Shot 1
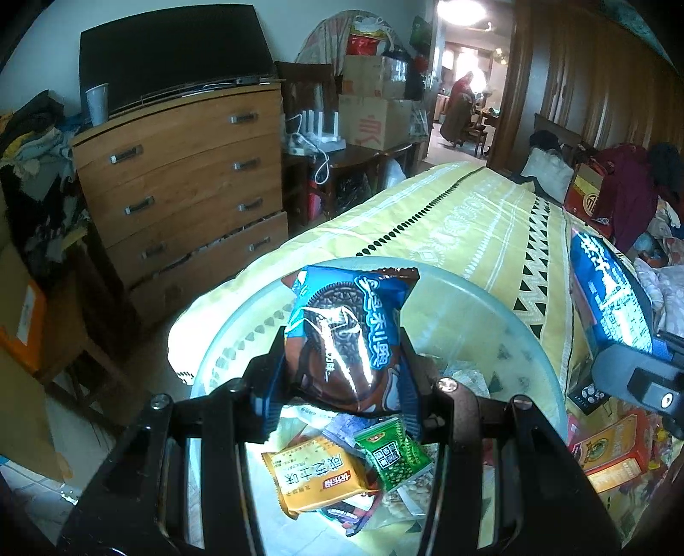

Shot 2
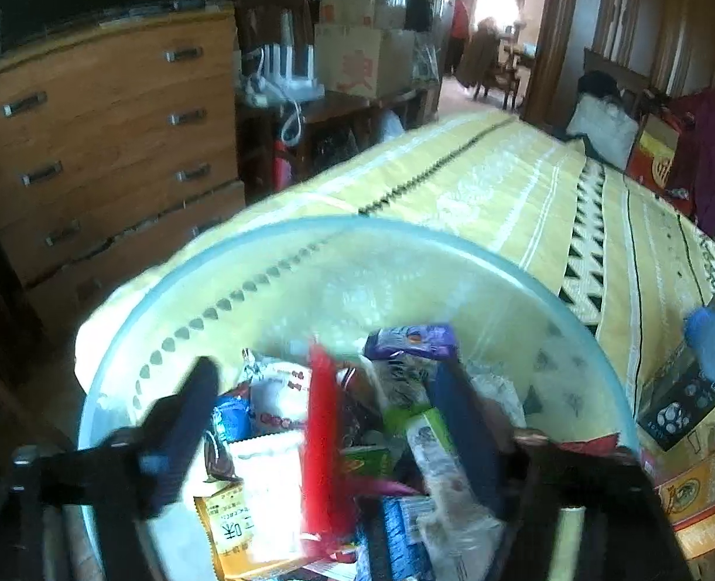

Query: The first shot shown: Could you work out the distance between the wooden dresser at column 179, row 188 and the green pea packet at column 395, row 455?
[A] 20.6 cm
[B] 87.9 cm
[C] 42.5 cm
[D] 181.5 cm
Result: B
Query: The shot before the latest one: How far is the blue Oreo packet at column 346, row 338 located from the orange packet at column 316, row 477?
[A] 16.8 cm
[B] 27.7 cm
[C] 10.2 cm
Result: A
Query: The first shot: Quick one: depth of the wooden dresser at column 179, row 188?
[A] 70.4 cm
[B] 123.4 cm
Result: A
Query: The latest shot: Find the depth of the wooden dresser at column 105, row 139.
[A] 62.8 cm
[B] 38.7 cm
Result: A
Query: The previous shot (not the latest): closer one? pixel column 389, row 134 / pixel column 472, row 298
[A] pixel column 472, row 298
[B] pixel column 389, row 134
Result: A
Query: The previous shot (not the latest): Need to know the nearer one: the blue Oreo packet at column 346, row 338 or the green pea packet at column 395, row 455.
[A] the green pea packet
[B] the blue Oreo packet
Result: B
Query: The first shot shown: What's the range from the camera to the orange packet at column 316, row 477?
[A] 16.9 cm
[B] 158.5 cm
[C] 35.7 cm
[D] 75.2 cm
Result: A
